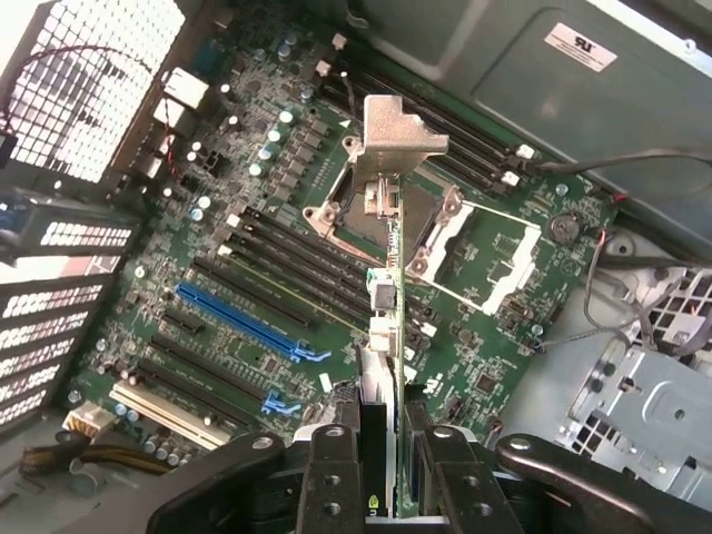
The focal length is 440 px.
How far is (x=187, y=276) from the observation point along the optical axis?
0.304 metres

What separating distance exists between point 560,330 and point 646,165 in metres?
0.126

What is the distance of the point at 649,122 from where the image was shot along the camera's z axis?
219 millimetres

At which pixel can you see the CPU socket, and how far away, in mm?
(418, 216), 305 mm

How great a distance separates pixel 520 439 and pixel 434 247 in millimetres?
204

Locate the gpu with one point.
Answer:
(389, 283)

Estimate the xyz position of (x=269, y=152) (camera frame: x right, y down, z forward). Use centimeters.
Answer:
(-5.7, -8.0, 29.4)

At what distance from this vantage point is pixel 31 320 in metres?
0.234

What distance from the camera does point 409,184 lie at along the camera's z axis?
30.4 centimetres

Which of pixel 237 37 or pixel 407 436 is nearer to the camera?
pixel 407 436

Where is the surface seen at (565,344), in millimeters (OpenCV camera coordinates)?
(160, 55, 331)

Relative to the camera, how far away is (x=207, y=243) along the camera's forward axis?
0.304 meters

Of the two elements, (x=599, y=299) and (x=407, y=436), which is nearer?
(x=407, y=436)

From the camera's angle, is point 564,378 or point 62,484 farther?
point 564,378

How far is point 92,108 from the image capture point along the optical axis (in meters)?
0.226

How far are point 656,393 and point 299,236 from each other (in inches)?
9.04

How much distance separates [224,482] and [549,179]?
29.6 centimetres

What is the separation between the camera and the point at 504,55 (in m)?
0.233

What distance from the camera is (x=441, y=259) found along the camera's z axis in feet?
0.968
